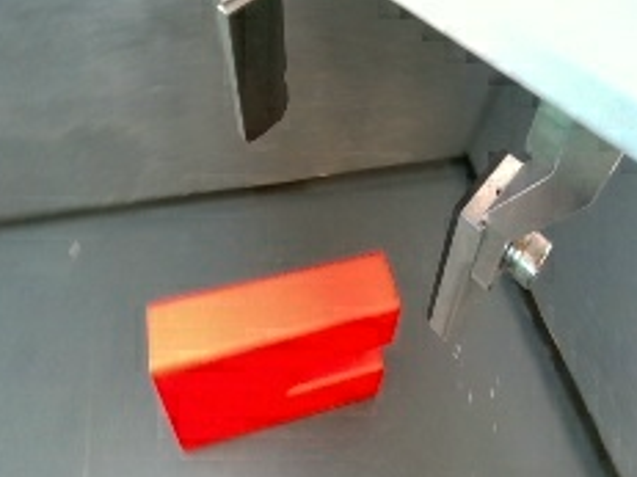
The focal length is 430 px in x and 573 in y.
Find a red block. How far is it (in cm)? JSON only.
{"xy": [252, 357], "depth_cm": 17.2}
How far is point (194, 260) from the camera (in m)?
0.262
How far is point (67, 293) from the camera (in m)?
0.245
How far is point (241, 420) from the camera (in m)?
0.204
